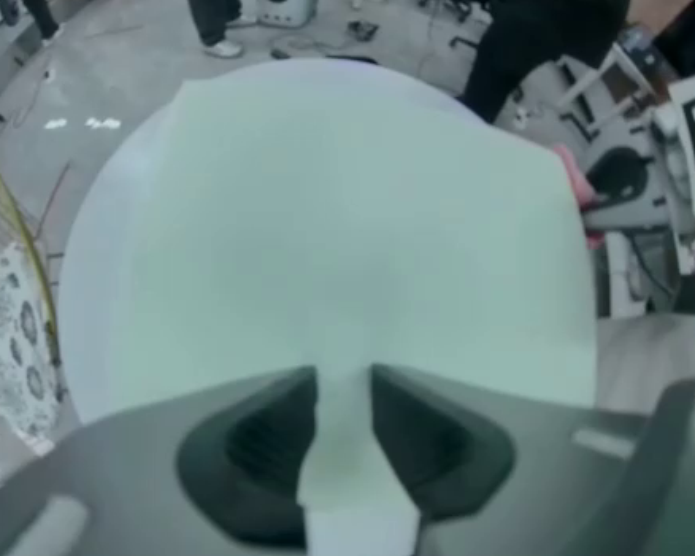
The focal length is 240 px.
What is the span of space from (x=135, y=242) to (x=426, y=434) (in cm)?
17.2

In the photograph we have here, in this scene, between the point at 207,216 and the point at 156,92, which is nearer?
the point at 207,216

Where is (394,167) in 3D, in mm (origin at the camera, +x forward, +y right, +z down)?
(141, 30, -70)

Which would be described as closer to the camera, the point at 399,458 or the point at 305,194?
the point at 399,458

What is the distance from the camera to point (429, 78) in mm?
1091

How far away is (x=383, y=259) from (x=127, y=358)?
143 mm

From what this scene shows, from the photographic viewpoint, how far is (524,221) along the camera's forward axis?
0.512ft

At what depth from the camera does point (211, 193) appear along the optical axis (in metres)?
0.121

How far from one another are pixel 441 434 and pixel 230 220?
13.6 centimetres

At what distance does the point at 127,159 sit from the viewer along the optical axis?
0.328ft

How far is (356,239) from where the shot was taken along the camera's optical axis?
134 mm

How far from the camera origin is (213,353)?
11.6cm

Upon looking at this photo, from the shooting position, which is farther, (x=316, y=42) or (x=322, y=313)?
(x=316, y=42)

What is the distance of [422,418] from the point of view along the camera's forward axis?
3.12 inches

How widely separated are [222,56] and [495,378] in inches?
63.55

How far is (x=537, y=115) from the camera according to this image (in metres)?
1.207

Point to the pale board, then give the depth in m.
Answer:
(322, 258), 0.130 m

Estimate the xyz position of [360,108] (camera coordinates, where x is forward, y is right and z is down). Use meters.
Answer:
(0.140, 0.010, -0.115)
